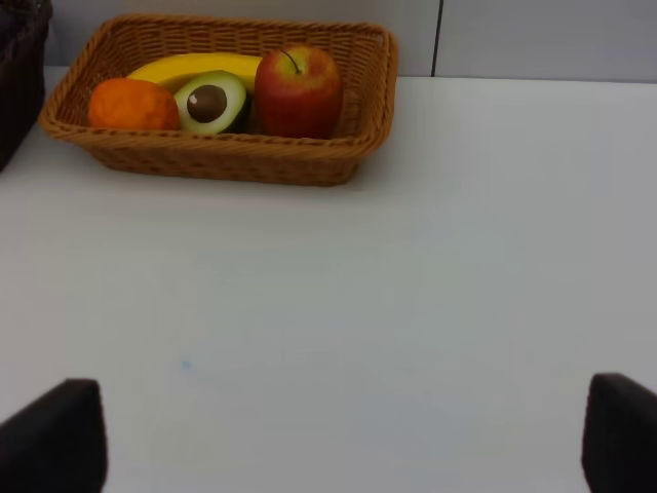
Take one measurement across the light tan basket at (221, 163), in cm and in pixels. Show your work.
Real size ≈ 29.8 cm
Edges: (52, 92), (394, 106)
Size in pixels = √((394 − 52)² + (106 − 92)²) = 342 px
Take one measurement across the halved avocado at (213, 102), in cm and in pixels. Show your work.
Real size ≈ 6.6 cm
Edges: (178, 105), (250, 99)
Size in pixels = √((250 − 178)² + (105 − 99)²) = 72 px
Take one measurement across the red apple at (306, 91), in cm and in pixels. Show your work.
Real size ≈ 7.8 cm
Edges: (255, 88), (342, 94)
Size in pixels = √((342 − 255)² + (94 − 88)²) = 87 px
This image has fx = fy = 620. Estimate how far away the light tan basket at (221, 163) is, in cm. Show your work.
Depth = focal length × real size ÷ size in pixels = 620 × 29.8 ÷ 342 = 54.0 cm
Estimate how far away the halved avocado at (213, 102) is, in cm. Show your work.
Depth = focal length × real size ÷ size in pixels = 620 × 6.6 ÷ 72 = 56.8 cm
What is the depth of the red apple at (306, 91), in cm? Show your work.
Depth = focal length × real size ÷ size in pixels = 620 × 7.8 ÷ 87 = 55.6 cm
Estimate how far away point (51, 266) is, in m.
0.502
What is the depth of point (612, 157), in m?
0.613
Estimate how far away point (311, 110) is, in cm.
55.5
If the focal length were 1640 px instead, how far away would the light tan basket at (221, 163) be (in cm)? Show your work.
Depth = focal length × real size ÷ size in pixels = 1640 × 29.8 ÷ 342 = 142.9 cm
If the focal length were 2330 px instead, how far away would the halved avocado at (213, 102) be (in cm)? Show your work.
Depth = focal length × real size ÷ size in pixels = 2330 × 6.6 ÷ 72 = 213.6 cm
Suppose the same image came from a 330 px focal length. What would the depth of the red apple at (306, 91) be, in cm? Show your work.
Depth = focal length × real size ÷ size in pixels = 330 × 7.8 ÷ 87 = 29.6 cm
